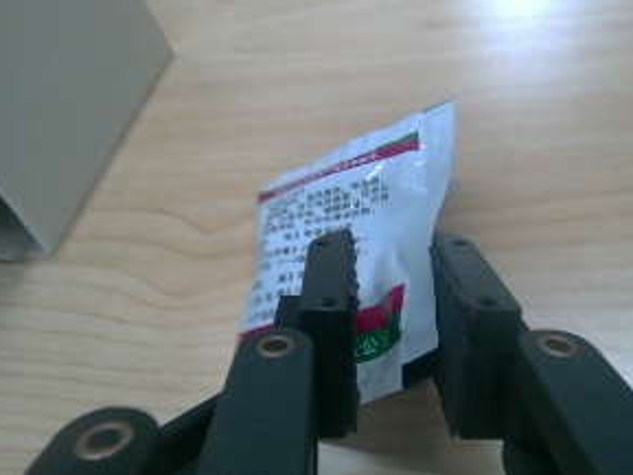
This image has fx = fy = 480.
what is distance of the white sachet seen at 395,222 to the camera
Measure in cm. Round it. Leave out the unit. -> 11
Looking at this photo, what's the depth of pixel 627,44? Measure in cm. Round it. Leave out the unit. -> 16
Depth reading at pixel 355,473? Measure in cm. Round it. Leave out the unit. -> 11
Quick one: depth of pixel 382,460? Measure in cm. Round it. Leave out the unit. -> 11
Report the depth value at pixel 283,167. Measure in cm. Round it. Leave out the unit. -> 18
